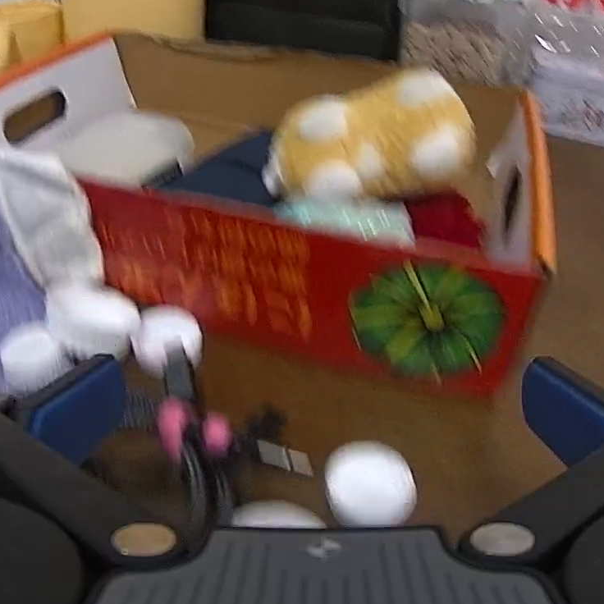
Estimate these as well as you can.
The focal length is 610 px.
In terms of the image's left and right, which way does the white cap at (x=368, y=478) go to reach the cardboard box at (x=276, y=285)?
left
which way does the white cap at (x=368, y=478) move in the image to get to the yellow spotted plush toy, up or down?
up
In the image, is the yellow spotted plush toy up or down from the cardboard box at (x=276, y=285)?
up
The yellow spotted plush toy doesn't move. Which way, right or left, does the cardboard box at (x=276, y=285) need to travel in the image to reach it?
right
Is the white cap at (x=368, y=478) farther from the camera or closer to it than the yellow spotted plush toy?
closer
